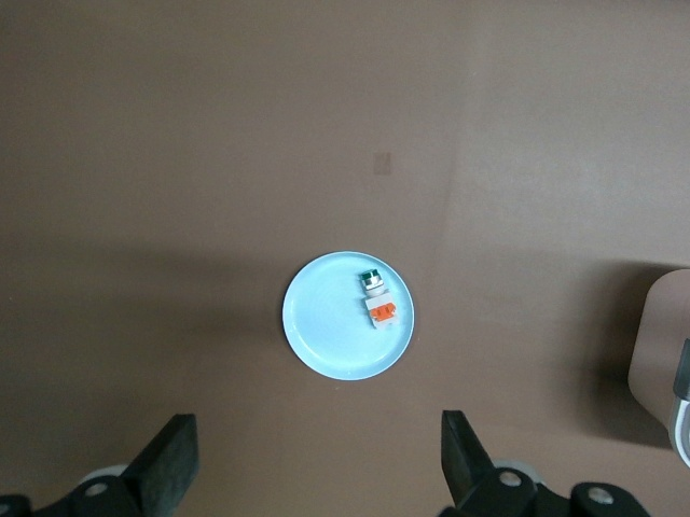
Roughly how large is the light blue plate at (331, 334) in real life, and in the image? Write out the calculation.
Actual size ≈ 18.2 cm
Edges: (302, 269), (393, 361)
Apparent size = √((393 - 302)² + (361 - 269)²) = 129 px
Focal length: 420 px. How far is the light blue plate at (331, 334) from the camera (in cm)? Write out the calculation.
Depth = focal length · actual size / apparent size = 420 · 18.2 / 129 = 59.3 cm
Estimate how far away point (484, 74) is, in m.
0.546
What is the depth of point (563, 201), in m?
0.558
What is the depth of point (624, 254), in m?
0.560
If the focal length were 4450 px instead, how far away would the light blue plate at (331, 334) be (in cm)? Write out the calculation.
Depth = focal length · actual size / apparent size = 4450 · 18.2 / 129 = 627.8 cm
